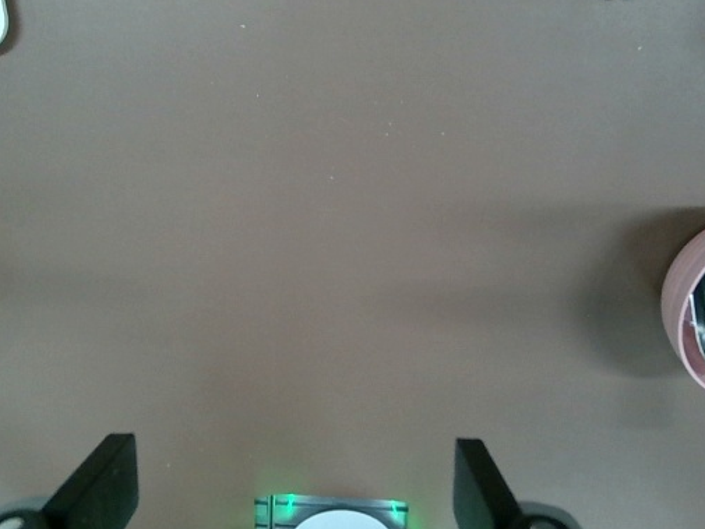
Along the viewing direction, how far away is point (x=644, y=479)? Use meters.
Roughly 0.666 m.
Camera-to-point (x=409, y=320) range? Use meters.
Roughly 0.595 m.
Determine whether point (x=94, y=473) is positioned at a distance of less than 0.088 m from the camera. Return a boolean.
False
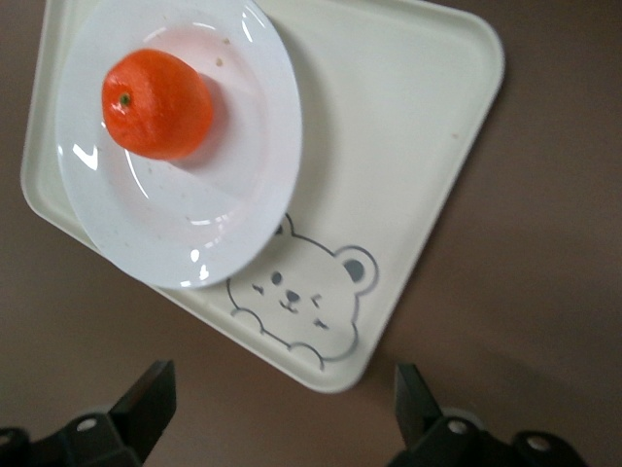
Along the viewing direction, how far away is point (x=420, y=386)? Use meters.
Roughly 0.128 m.
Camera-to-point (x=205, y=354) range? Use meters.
Roughly 0.327 m.
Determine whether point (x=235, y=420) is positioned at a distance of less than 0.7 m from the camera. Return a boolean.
True
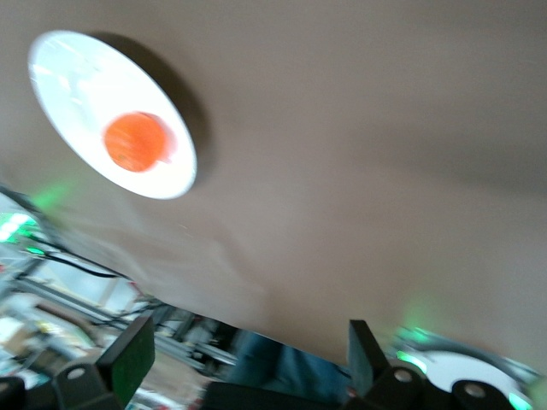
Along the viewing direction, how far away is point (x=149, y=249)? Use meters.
Roughly 0.679 m.
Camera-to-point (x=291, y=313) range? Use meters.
Roughly 0.635 m.
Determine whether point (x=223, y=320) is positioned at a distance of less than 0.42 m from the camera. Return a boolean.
False
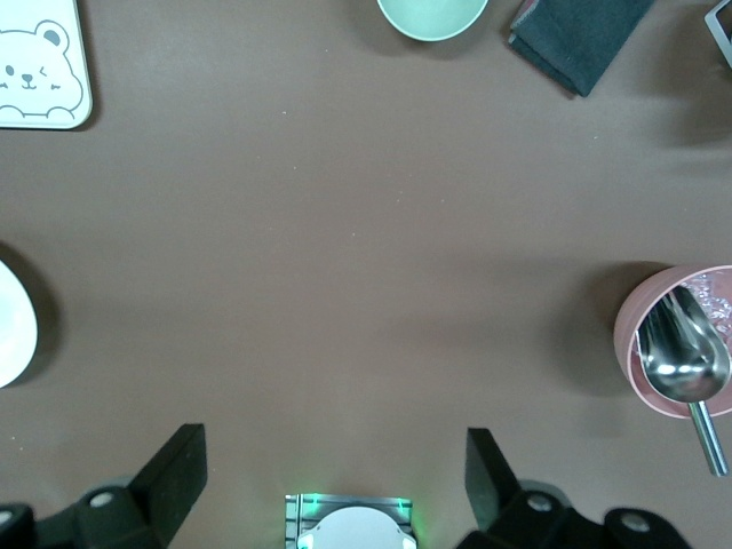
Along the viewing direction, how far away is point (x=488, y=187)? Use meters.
Roughly 0.537 m.
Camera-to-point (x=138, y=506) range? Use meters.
Roughly 0.111 m.
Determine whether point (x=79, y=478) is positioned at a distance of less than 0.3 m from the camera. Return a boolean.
False
